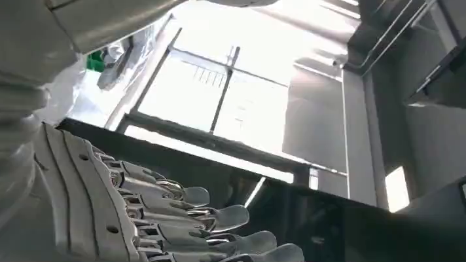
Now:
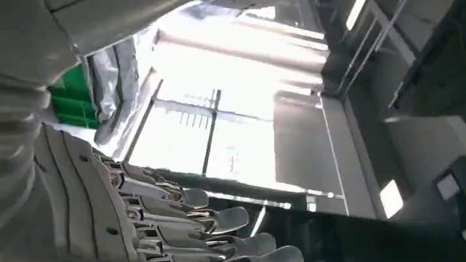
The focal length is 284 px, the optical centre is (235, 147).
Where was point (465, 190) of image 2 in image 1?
out of view
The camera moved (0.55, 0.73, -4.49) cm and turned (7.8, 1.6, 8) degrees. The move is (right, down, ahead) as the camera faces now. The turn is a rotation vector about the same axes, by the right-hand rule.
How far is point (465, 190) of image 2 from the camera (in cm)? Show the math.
In image 1: out of view, so can't triangulate
Estimated depth ≈ 45.5 cm
